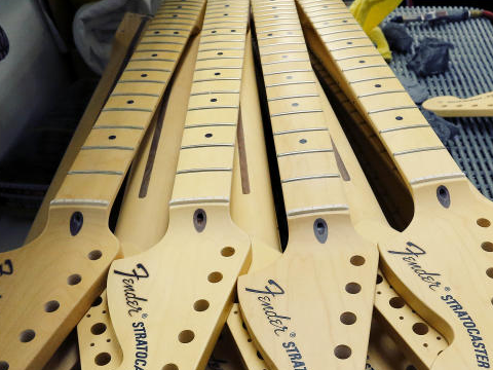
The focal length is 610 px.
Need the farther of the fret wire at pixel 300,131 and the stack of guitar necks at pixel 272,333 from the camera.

It's the fret wire.

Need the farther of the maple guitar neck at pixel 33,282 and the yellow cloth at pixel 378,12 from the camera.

It's the yellow cloth.

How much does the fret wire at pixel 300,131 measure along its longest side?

close to 5.4 cm

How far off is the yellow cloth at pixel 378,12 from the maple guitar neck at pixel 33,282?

About 63.4 cm.

